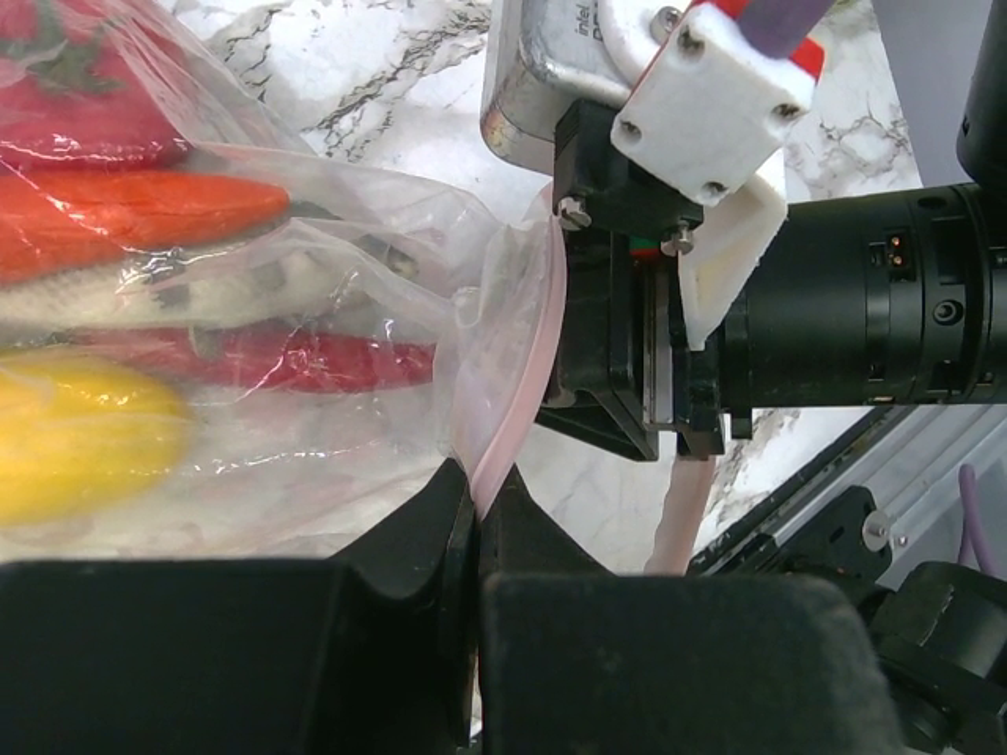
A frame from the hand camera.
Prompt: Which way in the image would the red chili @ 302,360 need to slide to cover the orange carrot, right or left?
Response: left

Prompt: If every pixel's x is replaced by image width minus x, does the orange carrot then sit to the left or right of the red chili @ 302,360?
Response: right

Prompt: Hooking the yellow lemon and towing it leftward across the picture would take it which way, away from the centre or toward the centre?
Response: away from the centre

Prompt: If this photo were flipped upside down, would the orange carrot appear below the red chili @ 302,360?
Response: yes

